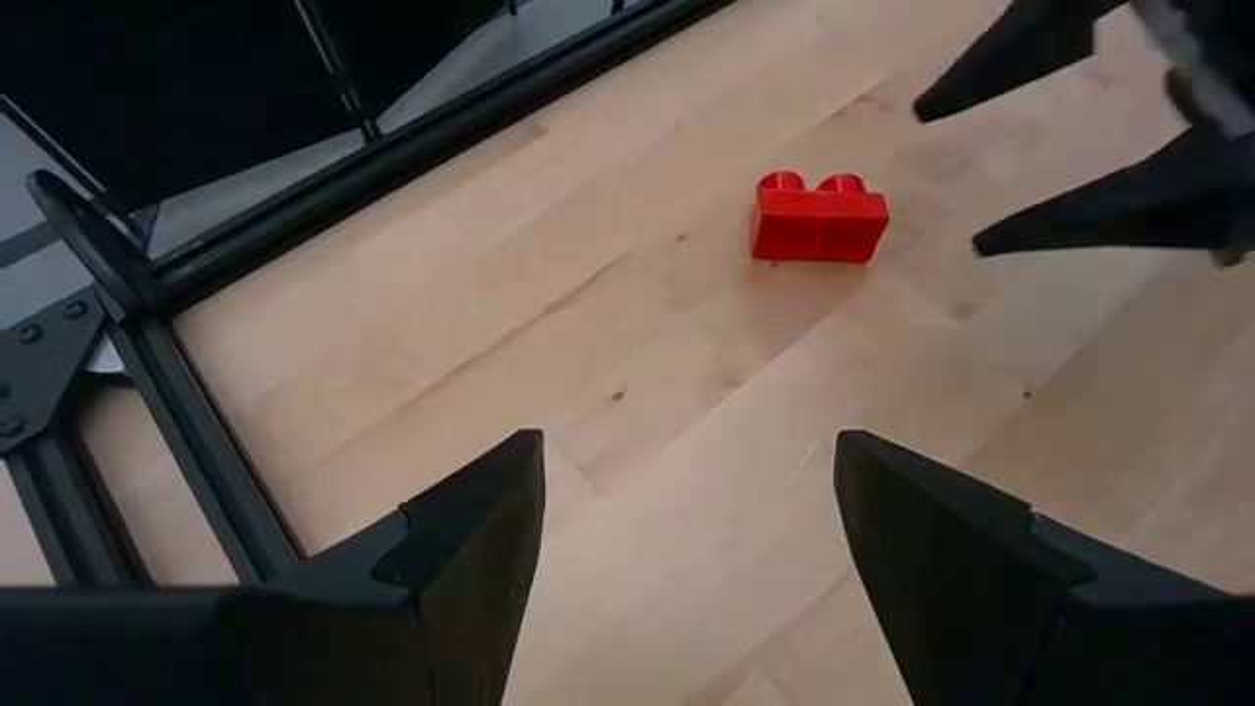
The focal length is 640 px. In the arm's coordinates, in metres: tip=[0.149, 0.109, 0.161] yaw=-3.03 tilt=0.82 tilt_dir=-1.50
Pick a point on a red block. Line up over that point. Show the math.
Red block: pixel (818, 216)
Going straight down, the gripper lands at: (642, 596)
Gap right in the picture ≈ 0.088 m
Gap up in the picture ≈ 0.173 m
Picture right, in the arm's axes = (cos(yaw), sin(yaw)) = (cos(-3.03), sin(-3.03)) = (-0.994, -0.111)
Picture up, in the arm's axes = (-sin(yaw), cos(yaw)) = (0.111, -0.994)
Move = gap right * picture right + gap up * picture up = 0.088 * (-0.994, -0.111) + 0.173 * (0.111, -0.994) = (-0.068, -0.182) m
New position = tip + move = (0.149, 0.109) + (-0.068, -0.182) = (0.081, -0.073) m
Length of the move = sqrt((-0.068)^2 + (-0.182)^2) = 0.194 m
Lined up already (within 0.02 m)? 0.194 >= 0.02, so no
